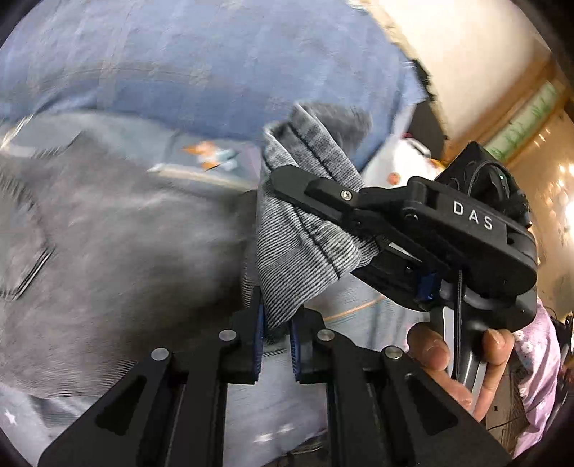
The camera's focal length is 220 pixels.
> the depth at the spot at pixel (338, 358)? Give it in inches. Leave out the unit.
2.6
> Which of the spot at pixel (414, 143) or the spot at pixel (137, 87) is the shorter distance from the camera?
spot at pixel (137, 87)
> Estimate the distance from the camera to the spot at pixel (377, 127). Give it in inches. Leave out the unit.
21.9
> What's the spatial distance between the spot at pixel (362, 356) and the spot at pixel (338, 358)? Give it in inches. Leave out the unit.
0.4
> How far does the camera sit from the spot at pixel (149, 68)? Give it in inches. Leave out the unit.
8.6
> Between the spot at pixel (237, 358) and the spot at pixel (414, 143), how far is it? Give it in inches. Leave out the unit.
27.9
